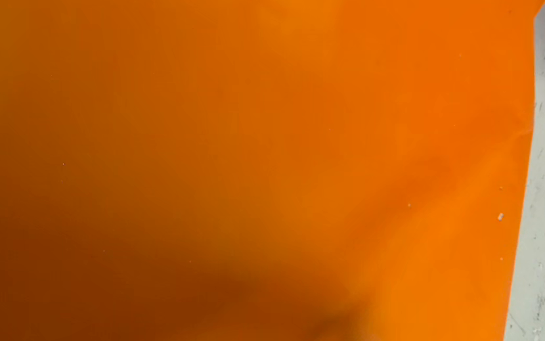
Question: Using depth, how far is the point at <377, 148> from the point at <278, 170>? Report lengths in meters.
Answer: The actual distance between the point at <377, 148> and the point at <278, 170> is close to 0.022 m.

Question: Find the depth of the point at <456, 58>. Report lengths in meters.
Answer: The point at <456, 58> lies at roughly 0.095 m from the camera.

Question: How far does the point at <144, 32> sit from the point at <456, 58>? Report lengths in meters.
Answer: Between the point at <456, 58> and the point at <144, 32>, the distance is 0.067 m.

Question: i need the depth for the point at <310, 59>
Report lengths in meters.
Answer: The point at <310, 59> appears at a camera distance of 0.074 m.

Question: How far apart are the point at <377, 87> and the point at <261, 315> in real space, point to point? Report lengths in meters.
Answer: Measured point to point, the point at <377, 87> and the point at <261, 315> are 0.044 m apart.

